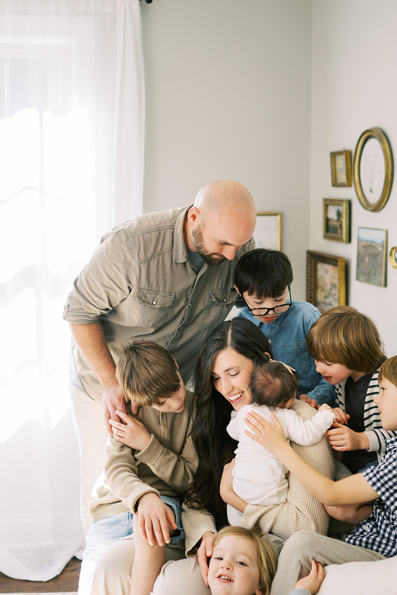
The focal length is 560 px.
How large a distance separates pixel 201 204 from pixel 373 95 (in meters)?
1.09

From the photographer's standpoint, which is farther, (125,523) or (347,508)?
(125,523)

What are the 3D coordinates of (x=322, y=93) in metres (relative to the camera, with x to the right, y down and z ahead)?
(0.63, -1.04, 2.86)

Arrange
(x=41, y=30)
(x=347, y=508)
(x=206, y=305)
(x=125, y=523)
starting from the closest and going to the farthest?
1. (x=347, y=508)
2. (x=125, y=523)
3. (x=206, y=305)
4. (x=41, y=30)

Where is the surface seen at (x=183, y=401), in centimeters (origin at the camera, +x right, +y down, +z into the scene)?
(-4, 32, 172)

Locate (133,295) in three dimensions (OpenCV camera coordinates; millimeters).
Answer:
(-218, -7, 1904)

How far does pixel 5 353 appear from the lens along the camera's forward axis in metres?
2.89

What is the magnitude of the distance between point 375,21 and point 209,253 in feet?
4.33

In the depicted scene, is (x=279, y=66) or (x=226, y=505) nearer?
(x=226, y=505)

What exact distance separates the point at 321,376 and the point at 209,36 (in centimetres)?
188

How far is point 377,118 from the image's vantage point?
232cm

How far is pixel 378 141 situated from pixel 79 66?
4.98 ft

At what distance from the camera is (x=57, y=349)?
292cm

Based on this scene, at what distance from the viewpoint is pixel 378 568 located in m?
1.24

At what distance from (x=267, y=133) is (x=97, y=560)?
2230 mm

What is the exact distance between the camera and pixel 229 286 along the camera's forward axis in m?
2.02

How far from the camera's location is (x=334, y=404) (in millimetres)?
1856

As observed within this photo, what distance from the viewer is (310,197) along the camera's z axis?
3.06 m

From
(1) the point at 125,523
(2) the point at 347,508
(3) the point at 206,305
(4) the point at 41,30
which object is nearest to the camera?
(2) the point at 347,508

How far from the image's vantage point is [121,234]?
1892 millimetres

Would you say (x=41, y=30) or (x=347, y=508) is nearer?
(x=347, y=508)

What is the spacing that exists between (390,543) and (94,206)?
2.11 meters

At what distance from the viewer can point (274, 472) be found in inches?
59.2
